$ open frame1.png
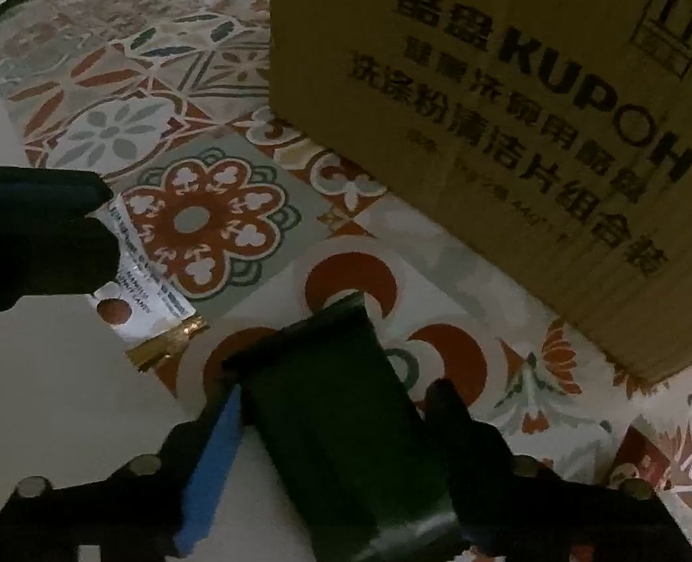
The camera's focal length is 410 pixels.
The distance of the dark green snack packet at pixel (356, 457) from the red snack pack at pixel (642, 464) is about 103 millimetres.
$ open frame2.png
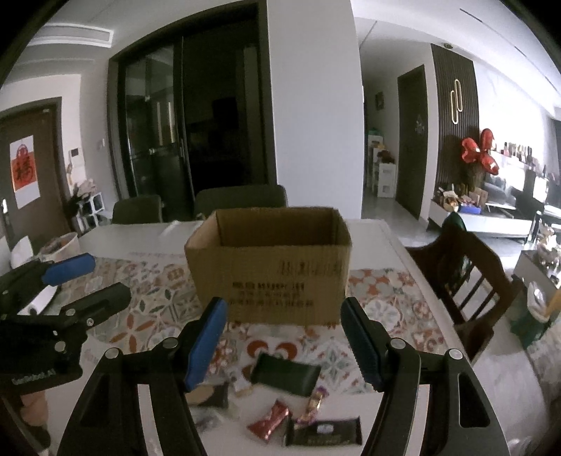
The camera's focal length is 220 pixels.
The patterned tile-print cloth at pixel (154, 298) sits 402 millimetres from the camera.
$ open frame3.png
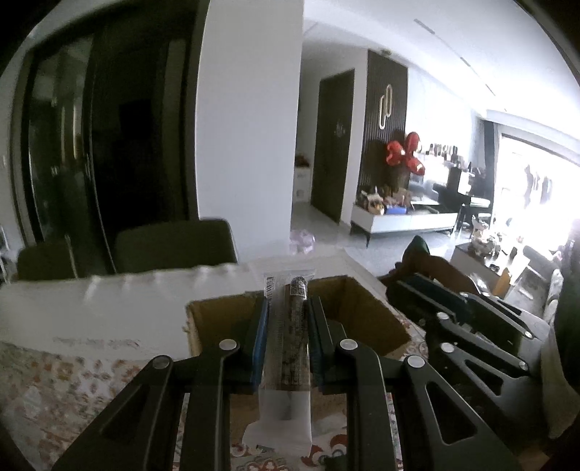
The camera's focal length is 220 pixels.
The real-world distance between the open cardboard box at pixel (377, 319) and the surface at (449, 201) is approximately 3726 millimetres.
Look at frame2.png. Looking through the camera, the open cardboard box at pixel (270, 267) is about 281 millimetres away.
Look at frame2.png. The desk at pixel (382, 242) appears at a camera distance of 565 millimetres.
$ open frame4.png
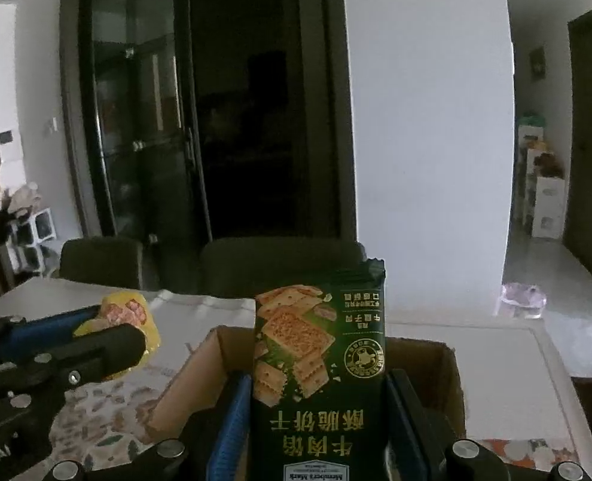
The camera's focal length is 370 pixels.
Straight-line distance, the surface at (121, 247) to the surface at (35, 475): 656 millimetres.
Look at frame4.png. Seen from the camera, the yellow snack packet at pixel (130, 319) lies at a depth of 149 millimetres.
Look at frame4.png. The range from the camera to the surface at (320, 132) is 1486 millimetres.
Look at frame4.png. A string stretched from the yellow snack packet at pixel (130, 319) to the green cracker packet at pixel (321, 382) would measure 92 millimetres.
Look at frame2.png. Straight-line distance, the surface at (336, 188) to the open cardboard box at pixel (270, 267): 1281 millimetres.
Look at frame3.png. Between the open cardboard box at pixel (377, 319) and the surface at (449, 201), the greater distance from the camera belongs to the surface at (449, 201).
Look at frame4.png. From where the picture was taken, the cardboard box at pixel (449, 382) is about 272 millimetres away.
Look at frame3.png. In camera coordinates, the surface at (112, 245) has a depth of 1242 millimetres.
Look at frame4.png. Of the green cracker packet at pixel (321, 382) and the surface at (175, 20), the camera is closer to the green cracker packet at pixel (321, 382).
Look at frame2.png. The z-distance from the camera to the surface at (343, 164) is 1355 millimetres.
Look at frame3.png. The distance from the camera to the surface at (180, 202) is 1317 millimetres.
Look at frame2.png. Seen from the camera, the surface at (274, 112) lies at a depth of 1225 millimetres.
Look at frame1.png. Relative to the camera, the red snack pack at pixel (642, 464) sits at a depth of 106 millimetres.
